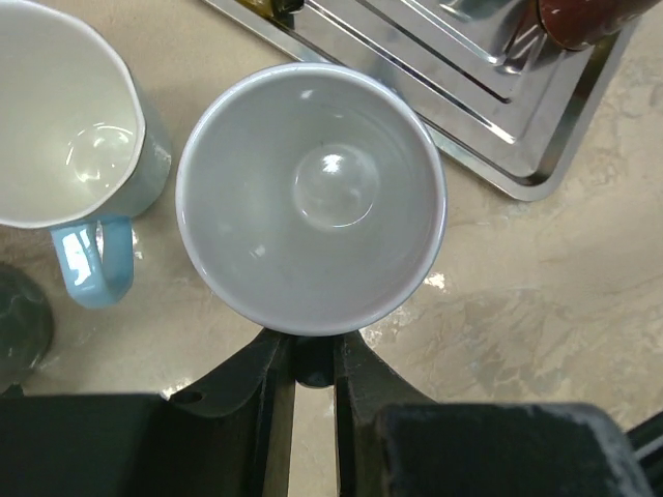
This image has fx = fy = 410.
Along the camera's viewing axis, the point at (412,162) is 105 mm out.
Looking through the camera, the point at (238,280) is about 112 mm away.
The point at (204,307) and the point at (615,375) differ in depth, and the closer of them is the point at (204,307).
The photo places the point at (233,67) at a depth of 266 mm.
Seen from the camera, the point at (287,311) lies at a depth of 112 mm.
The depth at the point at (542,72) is 319 mm.
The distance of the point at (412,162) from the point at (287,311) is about 52 mm.
